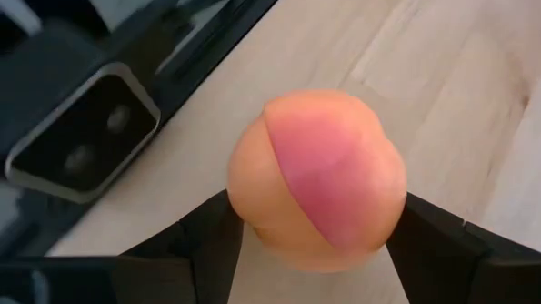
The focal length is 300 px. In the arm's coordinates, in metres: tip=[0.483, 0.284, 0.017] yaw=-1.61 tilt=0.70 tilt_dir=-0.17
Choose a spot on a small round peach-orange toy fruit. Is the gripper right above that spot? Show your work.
Small round peach-orange toy fruit: at (318, 171)
Going straight down, the gripper lands at: (317, 195)
Gap right in the picture ~ -0.008 m
Gap up in the picture ~ 0.000 m
Picture right, in the arm's axes = (cos(yaw), sin(yaw)) = (cos(-1.61), sin(-1.61)) = (-0.039, -0.999)
Picture up, in the arm's axes = (-sin(yaw), cos(yaw)) = (0.999, -0.039)
Move = gap right * picture right + gap up * picture up = -0.008 * (-0.039, -0.999) + 0.000 * (0.999, -0.039) = (0.000, 0.008) m
New position = tip + move = (0.483, 0.284) + (0.000, 0.008) = (0.483, 0.292) m
Length of the move = sqrt(0.000**2 + 0.008**2) = 0.008 m
Lined up (within 0.02 m)? 0.008 < 0.02, so yes
